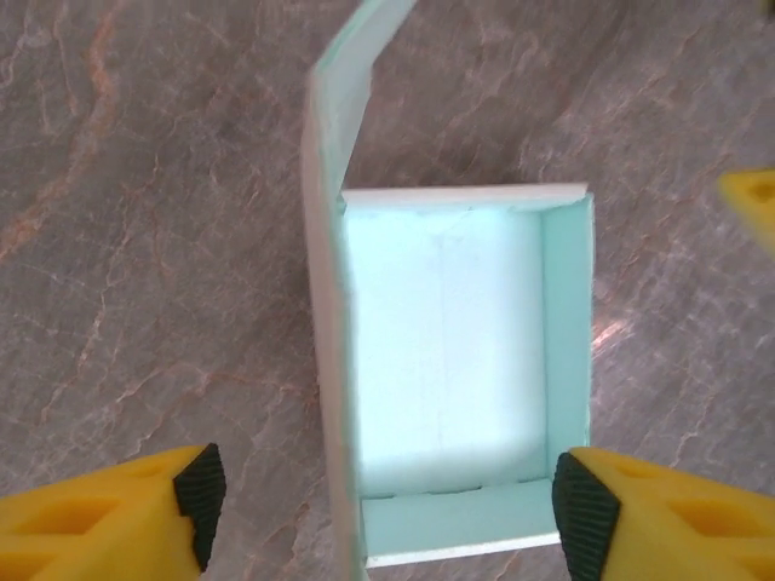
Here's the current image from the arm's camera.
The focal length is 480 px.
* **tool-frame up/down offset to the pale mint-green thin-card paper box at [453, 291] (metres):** down by 0.029
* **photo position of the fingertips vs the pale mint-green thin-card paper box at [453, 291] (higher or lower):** lower
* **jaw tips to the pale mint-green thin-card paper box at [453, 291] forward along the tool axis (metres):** 0.141
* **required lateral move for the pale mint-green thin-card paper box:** right
